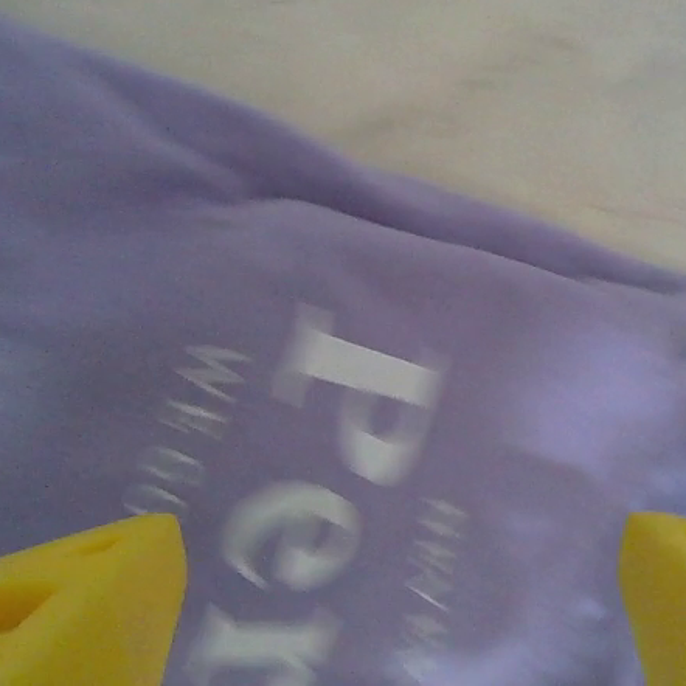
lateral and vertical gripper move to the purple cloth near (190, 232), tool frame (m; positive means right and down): (-0.050, -0.026)
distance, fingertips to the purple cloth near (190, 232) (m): 0.093
